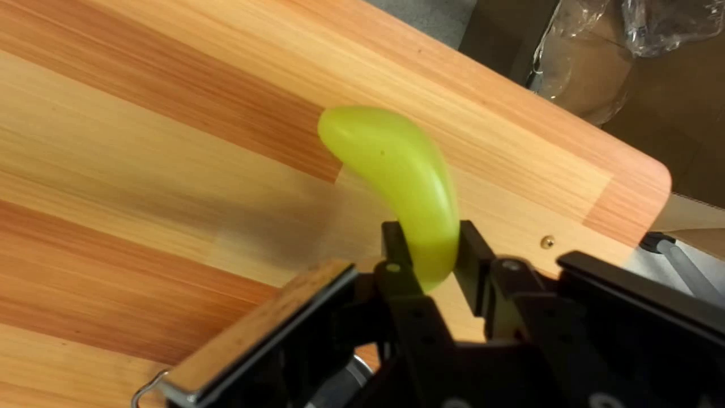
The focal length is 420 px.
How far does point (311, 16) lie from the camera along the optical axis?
0.567ft

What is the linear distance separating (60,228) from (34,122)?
0.152ft

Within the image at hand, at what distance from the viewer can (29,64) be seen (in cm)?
16.2

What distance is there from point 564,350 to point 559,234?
15.9 centimetres

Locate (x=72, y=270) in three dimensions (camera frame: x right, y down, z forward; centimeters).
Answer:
(-13.3, 3.0, 19.1)

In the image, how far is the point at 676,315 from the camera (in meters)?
0.10

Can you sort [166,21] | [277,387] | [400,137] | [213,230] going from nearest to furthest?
[277,387], [400,137], [166,21], [213,230]

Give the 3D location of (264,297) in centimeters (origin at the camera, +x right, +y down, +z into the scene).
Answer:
(-4.9, 4.7, 21.0)

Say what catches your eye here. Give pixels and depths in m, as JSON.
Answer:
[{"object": "screw", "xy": [547, 242], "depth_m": 0.229}, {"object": "banana", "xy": [405, 161], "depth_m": 0.145}]

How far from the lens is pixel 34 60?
0.16 m

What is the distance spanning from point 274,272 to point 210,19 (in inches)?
4.60

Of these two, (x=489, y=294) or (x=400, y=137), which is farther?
(x=400, y=137)

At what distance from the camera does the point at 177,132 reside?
179 mm

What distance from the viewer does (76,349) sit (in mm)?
203

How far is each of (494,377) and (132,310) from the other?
18.1 cm

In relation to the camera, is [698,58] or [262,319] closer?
[262,319]

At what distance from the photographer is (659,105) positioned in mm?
750

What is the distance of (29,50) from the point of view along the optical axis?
0.527 ft
